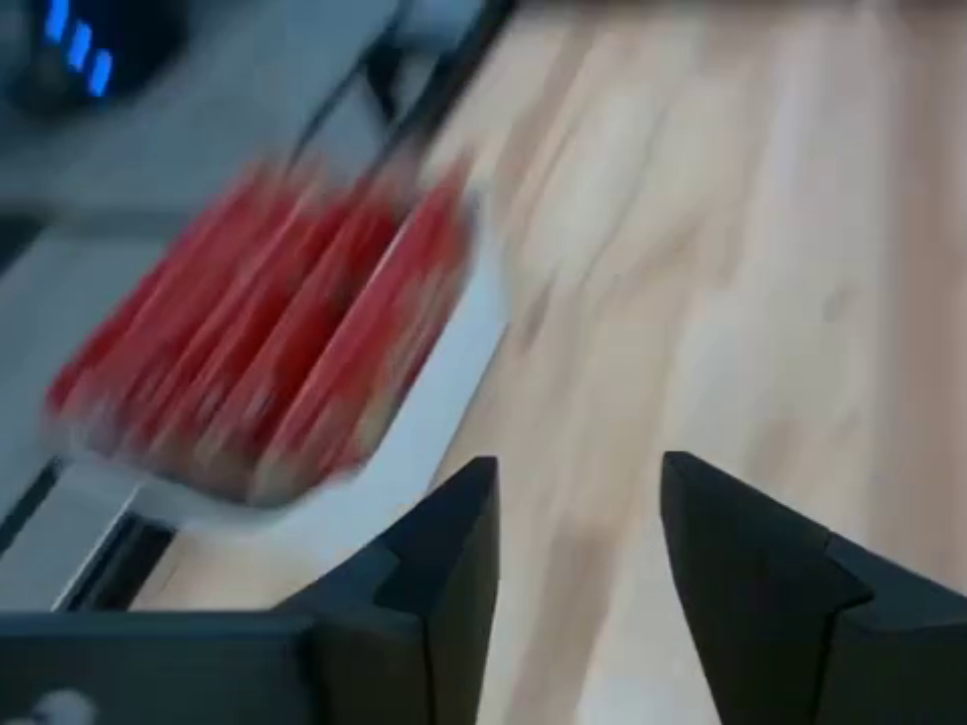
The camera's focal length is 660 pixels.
Give me the longest visible dimension of the red popcorn bag at (339,415). (Unit: centimeters) No need to be exact.
=> I'd put the red popcorn bag at (339,415) at 15 centimetres.
